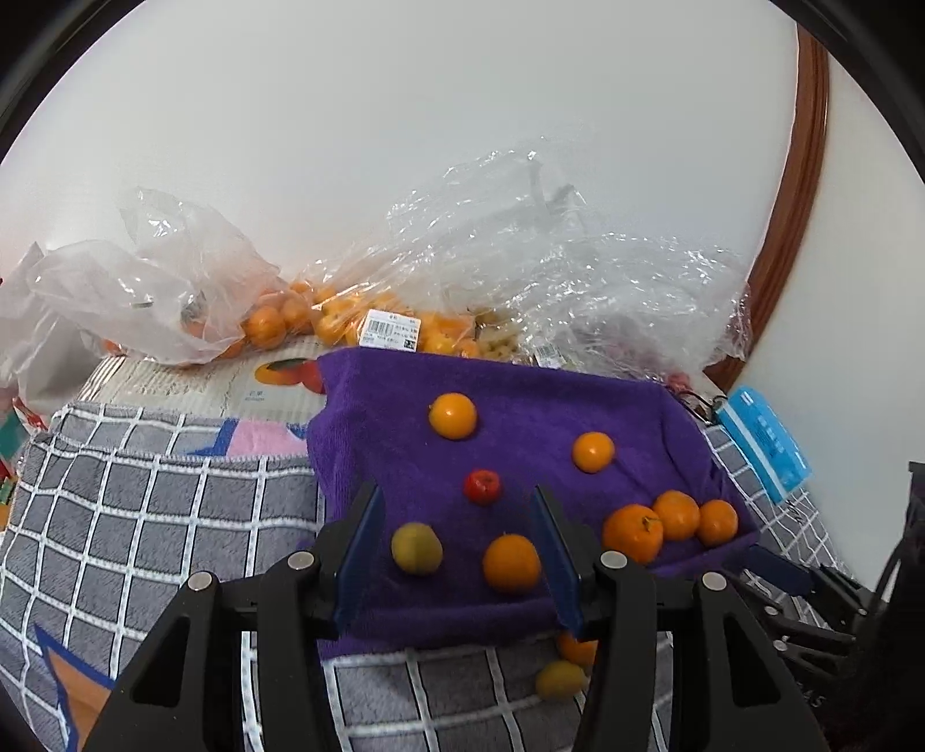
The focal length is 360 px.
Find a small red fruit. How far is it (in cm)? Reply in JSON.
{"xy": [483, 484], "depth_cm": 21.8}
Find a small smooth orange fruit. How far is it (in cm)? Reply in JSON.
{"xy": [451, 416], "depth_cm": 25.3}
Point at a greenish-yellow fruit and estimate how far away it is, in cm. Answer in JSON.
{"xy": [415, 546], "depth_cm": 17.0}
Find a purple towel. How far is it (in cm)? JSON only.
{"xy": [374, 432], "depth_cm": 22.6}
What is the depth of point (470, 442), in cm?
27.0
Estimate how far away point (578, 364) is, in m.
0.34
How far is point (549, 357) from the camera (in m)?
0.34
